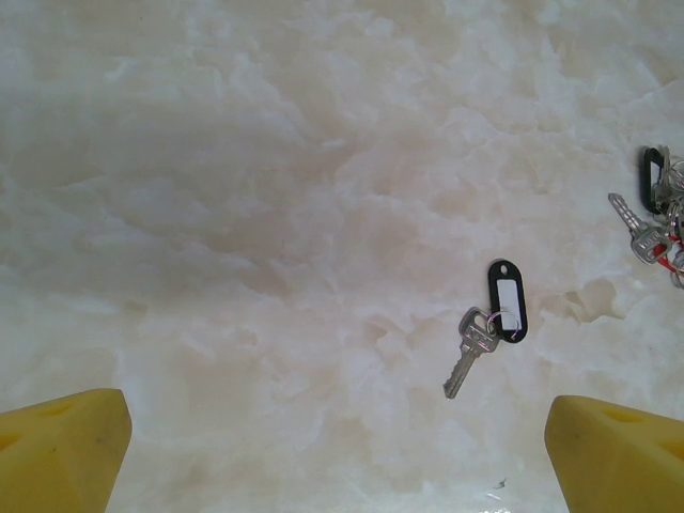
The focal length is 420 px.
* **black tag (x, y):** (507, 301)
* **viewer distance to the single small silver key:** 9.3 inches
